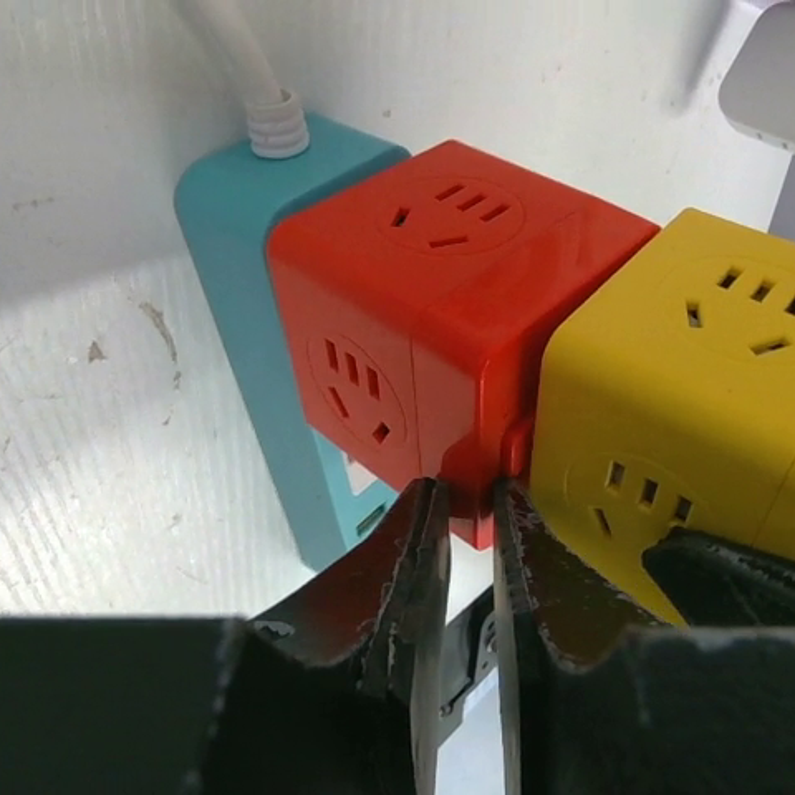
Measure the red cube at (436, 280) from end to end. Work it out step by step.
Real size ≈ 7.7 cm
Edges: (340, 448), (505, 161)
Size in pixels = √((505 − 340)² + (448 − 161)²) = 331 px
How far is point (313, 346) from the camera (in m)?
0.156
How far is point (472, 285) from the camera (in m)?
0.137
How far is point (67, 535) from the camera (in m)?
0.170
